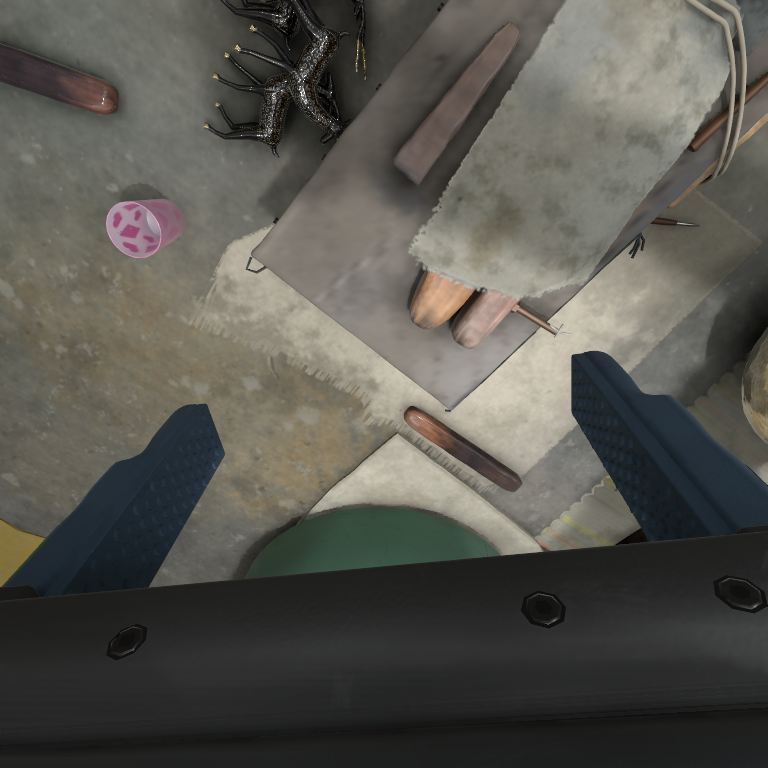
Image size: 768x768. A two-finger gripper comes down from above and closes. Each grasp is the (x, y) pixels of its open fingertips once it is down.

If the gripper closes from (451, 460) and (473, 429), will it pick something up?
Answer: Yes

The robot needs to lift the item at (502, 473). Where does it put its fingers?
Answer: [[447, 460], [477, 431]]

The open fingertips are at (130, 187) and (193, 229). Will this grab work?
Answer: No

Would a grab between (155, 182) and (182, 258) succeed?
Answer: Yes

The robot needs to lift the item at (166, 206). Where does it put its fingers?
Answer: [[142, 183], [183, 257]]

